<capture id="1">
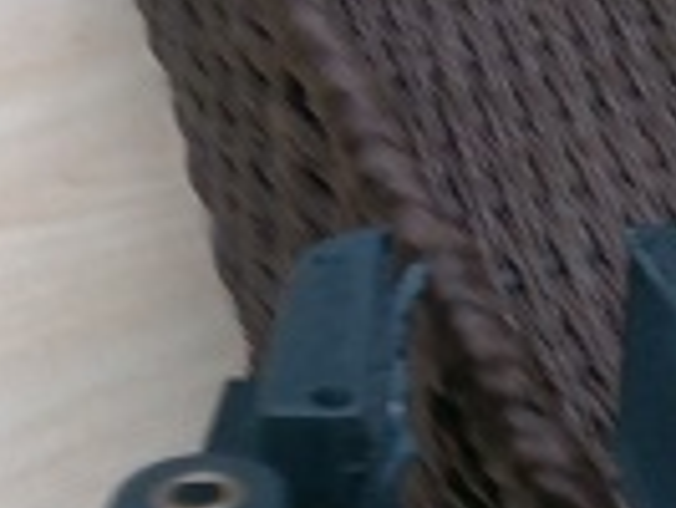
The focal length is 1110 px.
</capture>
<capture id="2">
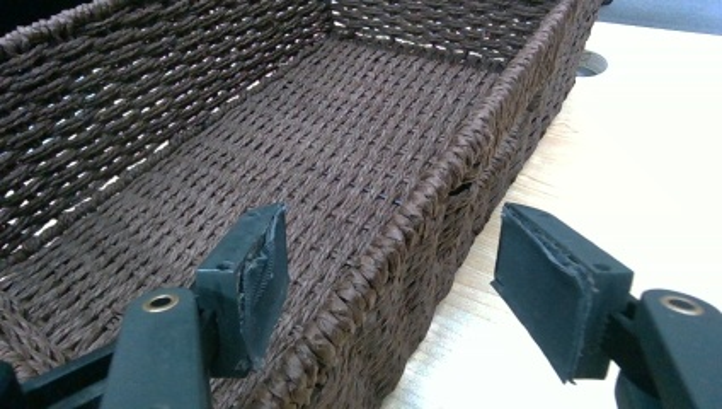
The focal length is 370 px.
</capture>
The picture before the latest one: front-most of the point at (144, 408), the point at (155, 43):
the point at (144, 408)
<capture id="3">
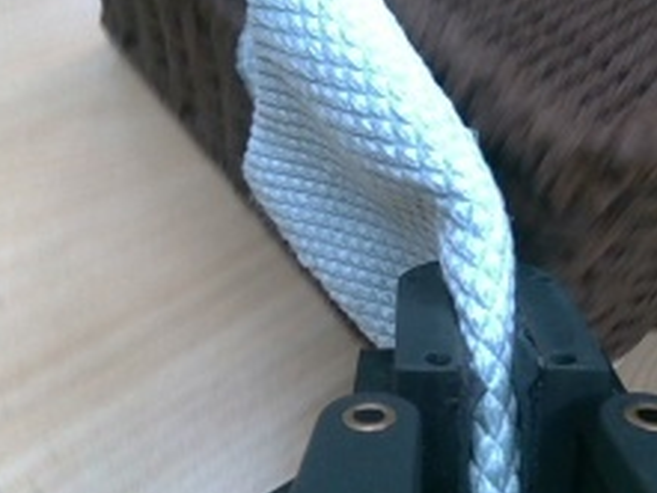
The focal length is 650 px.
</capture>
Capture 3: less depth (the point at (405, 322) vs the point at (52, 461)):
the point at (405, 322)
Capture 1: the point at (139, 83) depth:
12.2 inches
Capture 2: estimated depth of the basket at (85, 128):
9.5 inches
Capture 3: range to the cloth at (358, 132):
4.0 inches
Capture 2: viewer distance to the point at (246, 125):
12.2 inches
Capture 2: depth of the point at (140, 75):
10.1 inches
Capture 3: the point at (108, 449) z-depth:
7.5 inches
